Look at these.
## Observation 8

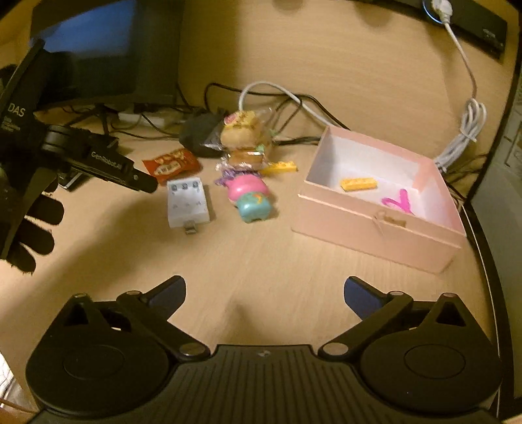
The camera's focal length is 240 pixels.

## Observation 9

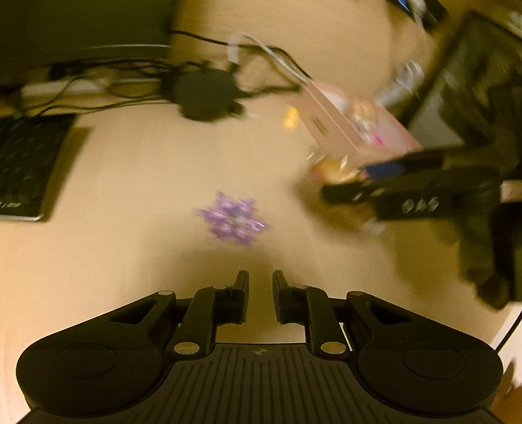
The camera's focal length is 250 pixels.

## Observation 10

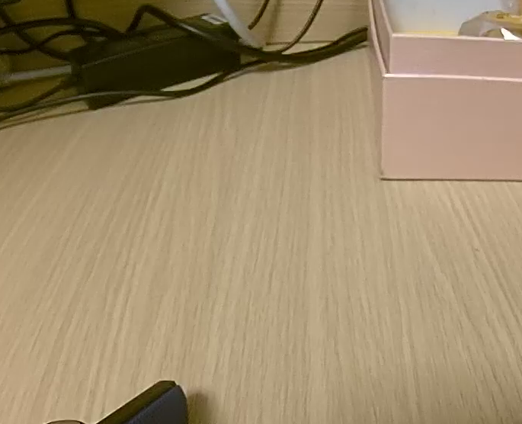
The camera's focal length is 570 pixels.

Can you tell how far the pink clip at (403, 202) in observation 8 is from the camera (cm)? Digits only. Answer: 32.7
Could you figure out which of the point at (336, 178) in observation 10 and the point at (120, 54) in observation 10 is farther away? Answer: point at (120, 54) in observation 10
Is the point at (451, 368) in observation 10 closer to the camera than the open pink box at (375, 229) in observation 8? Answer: Yes
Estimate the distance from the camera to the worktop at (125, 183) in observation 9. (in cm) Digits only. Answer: 21.6
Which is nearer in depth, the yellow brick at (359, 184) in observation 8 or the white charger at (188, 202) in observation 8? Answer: white charger
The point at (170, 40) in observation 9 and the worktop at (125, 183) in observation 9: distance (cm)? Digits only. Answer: 17.4
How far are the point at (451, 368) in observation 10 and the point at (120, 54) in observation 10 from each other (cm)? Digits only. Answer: 28.6
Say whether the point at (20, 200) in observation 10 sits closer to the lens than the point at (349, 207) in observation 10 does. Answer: No
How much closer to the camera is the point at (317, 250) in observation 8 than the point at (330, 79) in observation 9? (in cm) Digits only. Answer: 20.3
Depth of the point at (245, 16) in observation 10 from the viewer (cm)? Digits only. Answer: 41.8
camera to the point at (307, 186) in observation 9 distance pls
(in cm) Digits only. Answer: 29.6
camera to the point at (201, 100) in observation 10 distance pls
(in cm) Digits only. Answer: 34.8
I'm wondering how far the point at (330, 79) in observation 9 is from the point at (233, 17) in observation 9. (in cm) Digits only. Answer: 23.9
